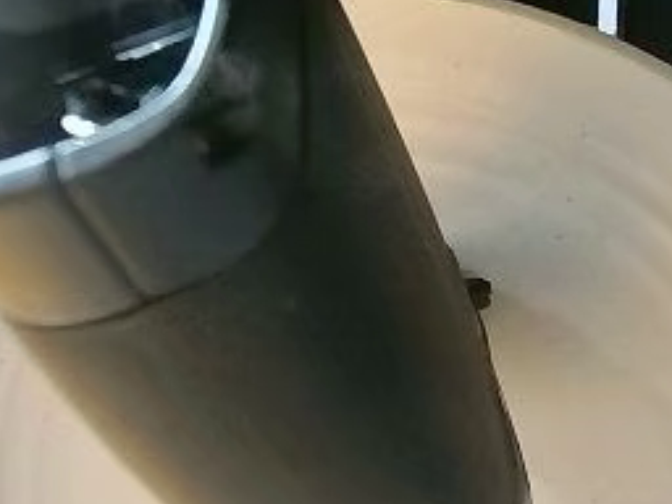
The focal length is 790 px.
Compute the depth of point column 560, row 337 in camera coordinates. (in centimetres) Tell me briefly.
Point column 560, row 337 has a depth from the camera of 13.9cm.
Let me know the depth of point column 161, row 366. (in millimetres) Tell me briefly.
The distance from the camera to point column 161, row 366 is 66mm.
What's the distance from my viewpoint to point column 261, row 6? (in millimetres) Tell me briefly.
The camera is separated from point column 261, row 6 by 56mm.
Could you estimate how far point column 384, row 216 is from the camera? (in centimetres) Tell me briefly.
Point column 384, row 216 lies at roughly 6.6cm from the camera.
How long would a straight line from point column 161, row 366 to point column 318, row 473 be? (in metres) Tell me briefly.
Point column 318, row 473 lies at a distance from point column 161, row 366 of about 0.019m.
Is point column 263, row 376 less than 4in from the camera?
Yes
